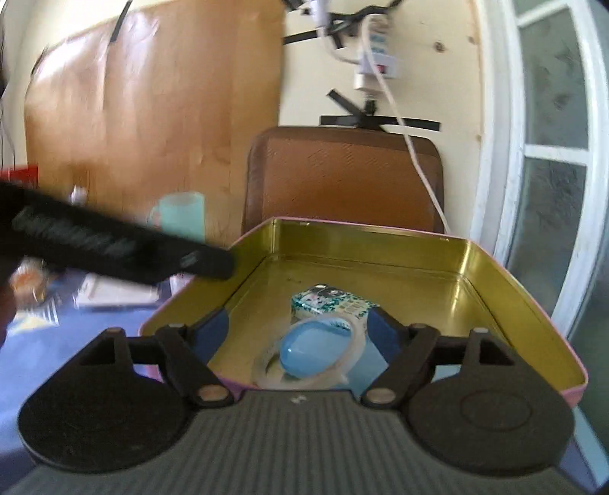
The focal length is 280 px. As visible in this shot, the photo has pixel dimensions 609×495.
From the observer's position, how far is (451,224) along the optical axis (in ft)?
1.83

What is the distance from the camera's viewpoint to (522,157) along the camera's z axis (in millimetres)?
410

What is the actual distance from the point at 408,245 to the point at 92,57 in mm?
849

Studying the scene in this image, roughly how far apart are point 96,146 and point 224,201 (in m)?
0.38

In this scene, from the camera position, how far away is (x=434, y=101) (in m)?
0.49

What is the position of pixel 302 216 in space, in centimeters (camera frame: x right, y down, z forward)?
(0.9, -5.2, 53.1)

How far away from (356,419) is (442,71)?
648mm

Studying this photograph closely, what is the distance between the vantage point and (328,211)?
526mm

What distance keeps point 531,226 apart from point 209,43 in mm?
730

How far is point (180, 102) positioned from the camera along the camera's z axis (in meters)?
0.50

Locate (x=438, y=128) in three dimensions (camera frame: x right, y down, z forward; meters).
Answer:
(0.295, -0.241, 0.502)

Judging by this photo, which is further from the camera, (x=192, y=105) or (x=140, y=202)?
(x=140, y=202)

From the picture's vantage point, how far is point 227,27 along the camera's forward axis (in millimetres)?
444

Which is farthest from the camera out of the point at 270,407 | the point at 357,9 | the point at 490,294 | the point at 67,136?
the point at 67,136

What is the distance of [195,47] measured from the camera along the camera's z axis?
1.508 feet

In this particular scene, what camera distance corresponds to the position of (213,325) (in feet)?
0.35

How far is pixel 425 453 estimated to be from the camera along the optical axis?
0.126 feet

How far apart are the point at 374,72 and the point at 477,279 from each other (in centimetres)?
37.3

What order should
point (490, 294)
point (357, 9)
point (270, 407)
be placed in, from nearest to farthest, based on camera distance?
point (270, 407), point (490, 294), point (357, 9)

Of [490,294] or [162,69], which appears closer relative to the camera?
[490,294]

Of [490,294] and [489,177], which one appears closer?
[490,294]

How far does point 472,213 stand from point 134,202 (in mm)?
775

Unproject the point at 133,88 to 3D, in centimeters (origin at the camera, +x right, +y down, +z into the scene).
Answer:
(-37.1, -35.3, 49.2)
